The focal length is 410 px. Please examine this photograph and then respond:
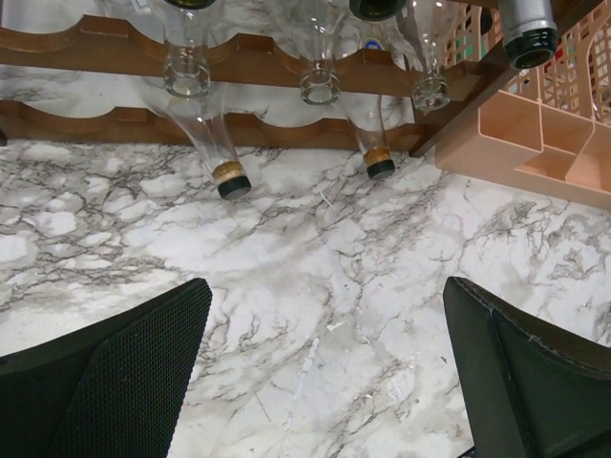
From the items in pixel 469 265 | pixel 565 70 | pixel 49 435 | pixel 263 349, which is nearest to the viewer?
pixel 49 435

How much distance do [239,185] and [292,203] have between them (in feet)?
0.284

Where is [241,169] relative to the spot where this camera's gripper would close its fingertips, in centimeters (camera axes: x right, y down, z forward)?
(-6.3, -7.3, 22.1)

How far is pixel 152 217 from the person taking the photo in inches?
15.77

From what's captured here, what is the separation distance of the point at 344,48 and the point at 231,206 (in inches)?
7.32

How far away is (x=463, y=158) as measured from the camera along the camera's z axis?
0.464 m

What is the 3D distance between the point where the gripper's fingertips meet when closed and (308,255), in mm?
277

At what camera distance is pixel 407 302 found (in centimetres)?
43.8

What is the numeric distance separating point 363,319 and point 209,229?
178 mm

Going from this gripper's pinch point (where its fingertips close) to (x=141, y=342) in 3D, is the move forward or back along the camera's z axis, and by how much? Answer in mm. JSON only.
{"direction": "back", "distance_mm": 45}

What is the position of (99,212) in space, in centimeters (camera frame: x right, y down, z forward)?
(-18.5, -1.5, 39.1)

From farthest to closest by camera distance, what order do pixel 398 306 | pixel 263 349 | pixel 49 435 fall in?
pixel 398 306
pixel 263 349
pixel 49 435

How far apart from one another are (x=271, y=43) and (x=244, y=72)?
0.100ft

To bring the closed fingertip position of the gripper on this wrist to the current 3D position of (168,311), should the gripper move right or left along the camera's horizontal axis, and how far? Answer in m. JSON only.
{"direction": "left", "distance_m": 0.045}

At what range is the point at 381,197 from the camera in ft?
1.521

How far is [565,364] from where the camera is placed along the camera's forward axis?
68 millimetres

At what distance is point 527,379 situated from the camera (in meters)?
0.080

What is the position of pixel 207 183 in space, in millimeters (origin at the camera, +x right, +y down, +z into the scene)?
(-96, -45, 421)

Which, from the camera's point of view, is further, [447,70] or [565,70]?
[565,70]

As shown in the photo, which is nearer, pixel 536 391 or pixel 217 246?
pixel 536 391

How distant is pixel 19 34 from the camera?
0.282 metres

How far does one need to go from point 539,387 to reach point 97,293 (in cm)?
37.4

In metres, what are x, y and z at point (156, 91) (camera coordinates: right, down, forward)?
(-0.133, -0.124, 0.385)

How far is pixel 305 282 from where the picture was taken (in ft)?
1.371

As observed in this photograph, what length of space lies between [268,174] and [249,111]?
7.4 cm

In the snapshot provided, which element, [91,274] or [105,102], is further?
[105,102]

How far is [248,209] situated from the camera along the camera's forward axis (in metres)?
0.424
